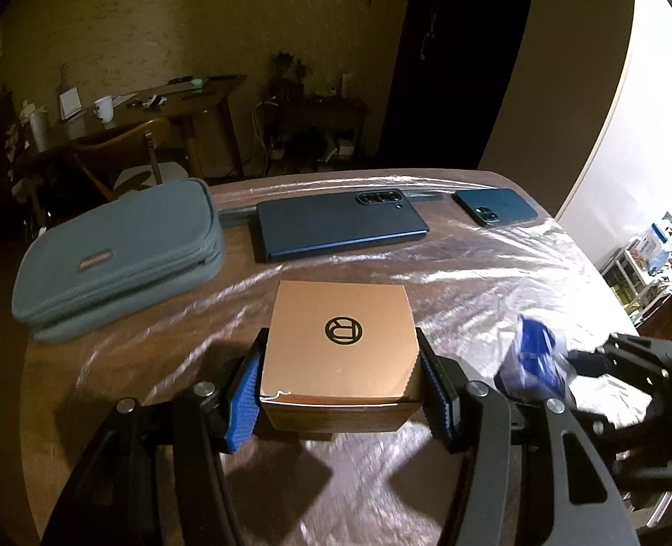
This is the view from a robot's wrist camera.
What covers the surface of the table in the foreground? A shiny, clear plastic sheet
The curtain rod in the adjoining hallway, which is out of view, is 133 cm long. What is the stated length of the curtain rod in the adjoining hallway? 133 cm
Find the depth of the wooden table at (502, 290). about 9.2 inches
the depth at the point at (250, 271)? about 8.4 inches
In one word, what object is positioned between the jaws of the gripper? Box
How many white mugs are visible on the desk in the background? There is one white mug on the desk.
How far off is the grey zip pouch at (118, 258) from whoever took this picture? about 6.1 inches
